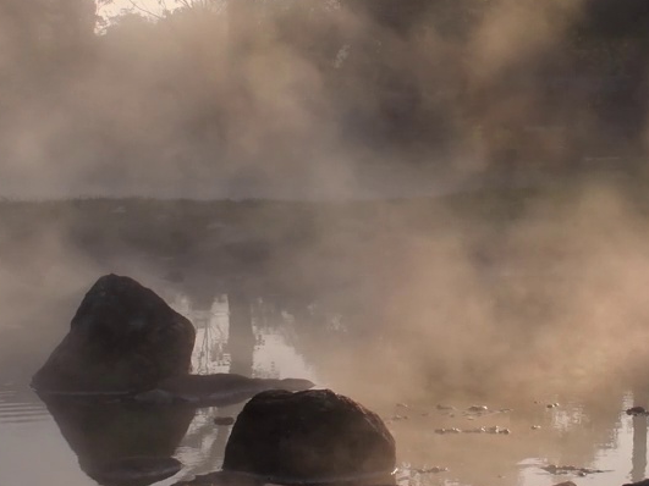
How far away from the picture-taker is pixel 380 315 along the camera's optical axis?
13.6 meters

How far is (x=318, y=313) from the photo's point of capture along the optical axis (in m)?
14.0

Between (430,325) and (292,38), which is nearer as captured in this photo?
(430,325)

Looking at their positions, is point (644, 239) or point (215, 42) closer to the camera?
point (644, 239)

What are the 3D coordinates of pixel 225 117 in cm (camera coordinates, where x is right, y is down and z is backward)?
(-175, -224, -2459)

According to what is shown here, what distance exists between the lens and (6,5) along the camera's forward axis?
41982 millimetres

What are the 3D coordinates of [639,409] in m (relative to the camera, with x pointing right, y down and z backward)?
(2.08, 1.10, -8.90)

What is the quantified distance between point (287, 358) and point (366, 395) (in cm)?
191

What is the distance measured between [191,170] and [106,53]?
25.4ft

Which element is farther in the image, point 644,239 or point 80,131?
point 80,131

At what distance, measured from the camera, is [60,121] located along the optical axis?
2665cm

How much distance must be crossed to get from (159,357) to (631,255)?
921 centimetres

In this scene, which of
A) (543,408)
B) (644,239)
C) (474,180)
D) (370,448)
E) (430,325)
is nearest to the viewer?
(370,448)

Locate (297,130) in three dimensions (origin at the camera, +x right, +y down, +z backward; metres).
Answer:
(-0.48, -2.05, -24.82)

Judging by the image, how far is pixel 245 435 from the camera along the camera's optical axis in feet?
25.0

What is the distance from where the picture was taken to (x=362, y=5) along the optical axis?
26.3 m

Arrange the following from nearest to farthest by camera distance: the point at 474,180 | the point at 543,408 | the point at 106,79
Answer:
the point at 543,408 < the point at 474,180 < the point at 106,79

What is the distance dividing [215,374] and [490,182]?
44.2 ft

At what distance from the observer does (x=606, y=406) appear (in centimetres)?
907

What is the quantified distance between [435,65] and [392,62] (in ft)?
2.75

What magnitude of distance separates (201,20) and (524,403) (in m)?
27.9

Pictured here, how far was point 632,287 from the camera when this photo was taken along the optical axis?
1536 cm

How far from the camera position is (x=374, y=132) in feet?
84.4
